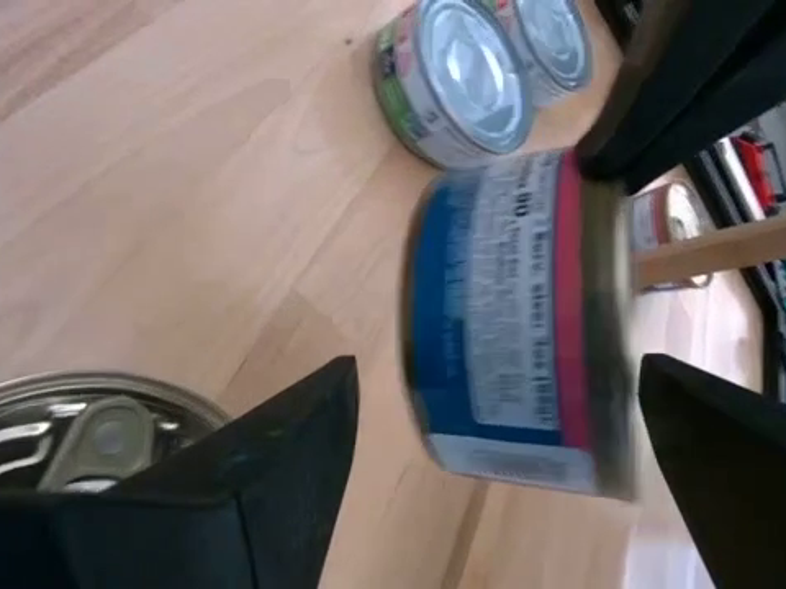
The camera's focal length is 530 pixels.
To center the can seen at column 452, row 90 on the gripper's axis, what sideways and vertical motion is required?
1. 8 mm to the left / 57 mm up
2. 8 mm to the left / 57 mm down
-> 1. 8 mm to the left / 57 mm up
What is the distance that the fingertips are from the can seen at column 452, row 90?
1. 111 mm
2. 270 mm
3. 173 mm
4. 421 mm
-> 3. 173 mm
